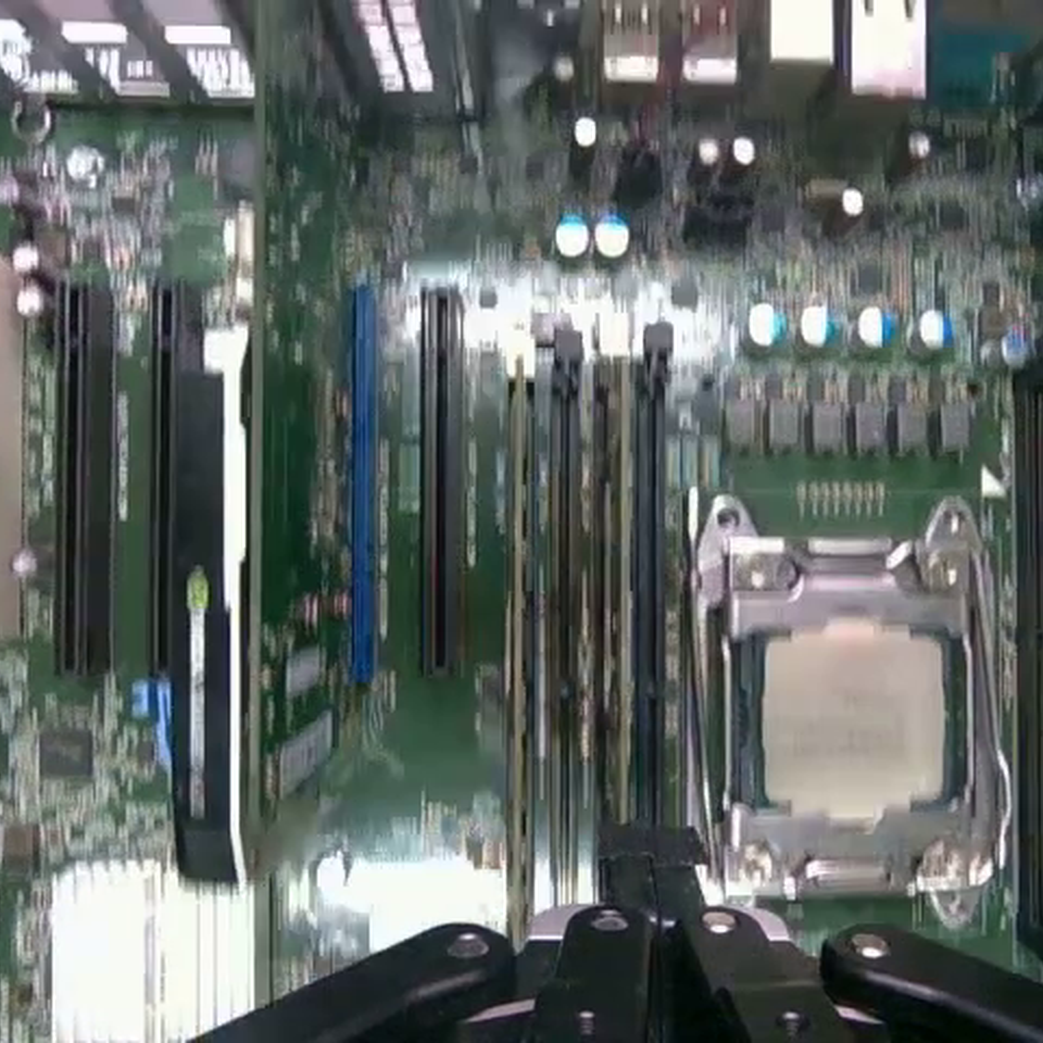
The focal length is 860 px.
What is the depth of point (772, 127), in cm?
20.9
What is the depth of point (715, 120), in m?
0.208
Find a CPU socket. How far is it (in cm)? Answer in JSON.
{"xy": [844, 650], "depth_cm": 20.1}
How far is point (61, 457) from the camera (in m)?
0.192
